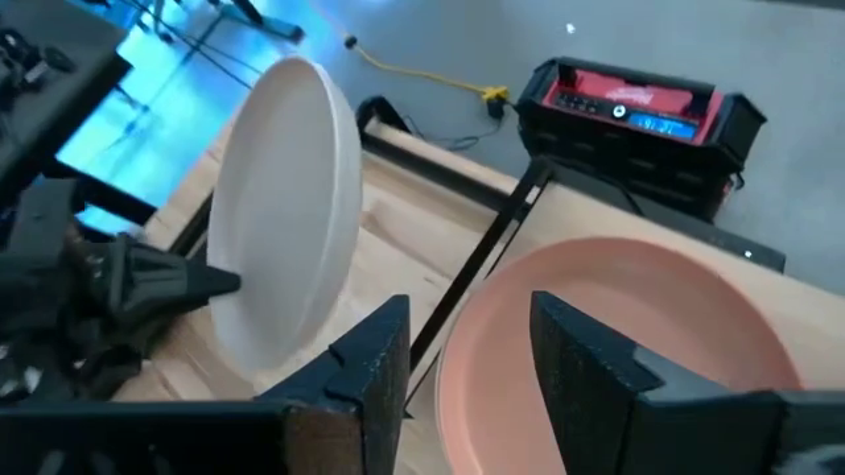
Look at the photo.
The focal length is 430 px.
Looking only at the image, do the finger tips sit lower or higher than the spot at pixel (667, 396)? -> higher
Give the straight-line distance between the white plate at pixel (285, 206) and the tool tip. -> 0.205 m
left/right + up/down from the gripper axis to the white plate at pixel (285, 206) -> 0.106 m left, then 0.023 m down
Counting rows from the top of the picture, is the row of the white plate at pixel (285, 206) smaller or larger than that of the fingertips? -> smaller
